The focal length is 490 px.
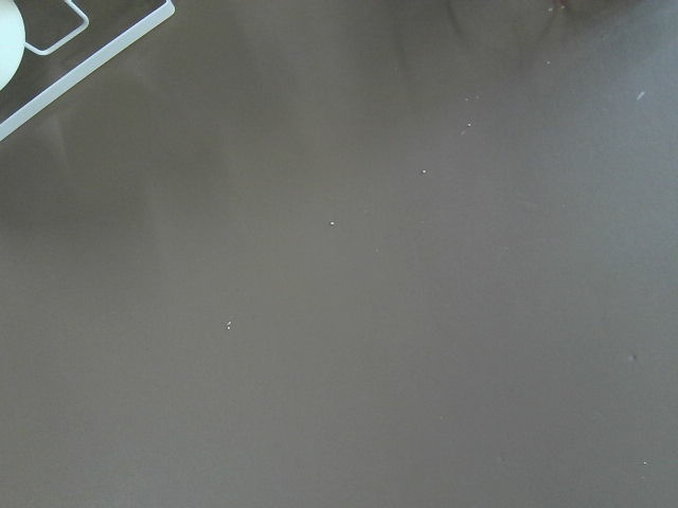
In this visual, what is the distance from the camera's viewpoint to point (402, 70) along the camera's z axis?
37.0 cm

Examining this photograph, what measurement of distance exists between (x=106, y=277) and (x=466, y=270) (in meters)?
0.266

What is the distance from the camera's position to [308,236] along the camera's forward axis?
1.200ft

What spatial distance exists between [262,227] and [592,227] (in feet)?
0.807

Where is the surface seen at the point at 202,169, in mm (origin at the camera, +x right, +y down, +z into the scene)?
(-102, -65, 367)

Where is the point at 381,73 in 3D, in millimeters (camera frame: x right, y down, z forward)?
(32, -138, 370)

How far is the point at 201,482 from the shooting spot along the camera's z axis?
1.178ft

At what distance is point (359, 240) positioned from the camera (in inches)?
14.41

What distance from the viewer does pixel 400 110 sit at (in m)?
0.369

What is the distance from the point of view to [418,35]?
0.371 meters

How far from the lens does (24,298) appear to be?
36.2 centimetres

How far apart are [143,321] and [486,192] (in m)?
0.272

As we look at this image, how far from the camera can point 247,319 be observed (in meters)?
0.363

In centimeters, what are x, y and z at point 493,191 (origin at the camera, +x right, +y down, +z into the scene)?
(11.5, -4.9, 36.8)

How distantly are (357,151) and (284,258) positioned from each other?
0.317 feet

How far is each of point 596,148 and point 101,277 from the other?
15.02 inches

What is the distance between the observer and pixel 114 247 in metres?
0.364

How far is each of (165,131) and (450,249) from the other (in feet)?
0.753
